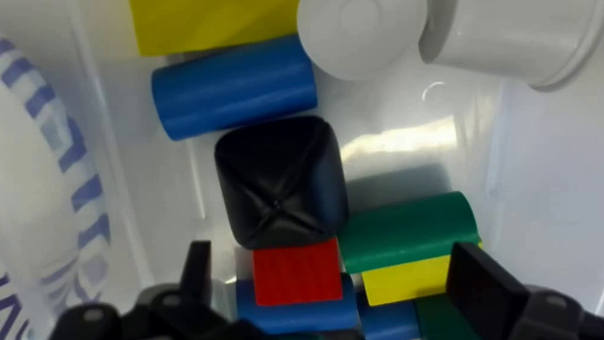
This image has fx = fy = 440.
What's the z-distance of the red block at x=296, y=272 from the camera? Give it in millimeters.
roughly 207 millimeters

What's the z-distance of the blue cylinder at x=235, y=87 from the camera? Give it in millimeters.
roughly 163 millimeters

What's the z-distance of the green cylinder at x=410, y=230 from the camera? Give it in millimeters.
roughly 204 millimeters

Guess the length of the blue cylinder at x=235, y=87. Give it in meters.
roughly 0.059 meters

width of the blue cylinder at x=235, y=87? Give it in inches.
roughly 1.1 inches

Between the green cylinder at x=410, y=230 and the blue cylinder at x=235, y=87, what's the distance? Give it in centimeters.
roughly 10.6 centimeters

